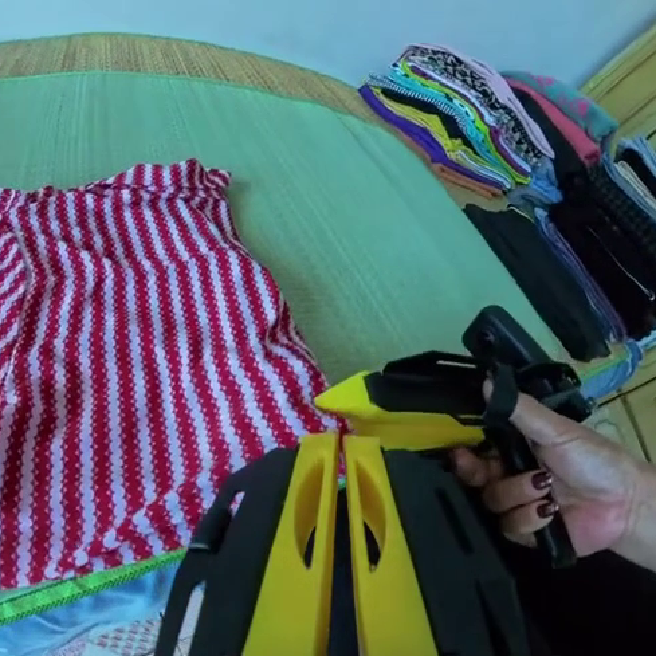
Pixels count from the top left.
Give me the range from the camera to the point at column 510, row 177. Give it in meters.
0.967 m
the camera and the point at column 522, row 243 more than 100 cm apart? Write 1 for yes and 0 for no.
0
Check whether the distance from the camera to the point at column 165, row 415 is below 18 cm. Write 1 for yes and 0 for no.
0
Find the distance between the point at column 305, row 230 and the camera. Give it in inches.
18.5 in
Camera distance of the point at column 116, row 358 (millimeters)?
254 mm
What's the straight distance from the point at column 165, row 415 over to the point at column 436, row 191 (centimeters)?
74.8 cm
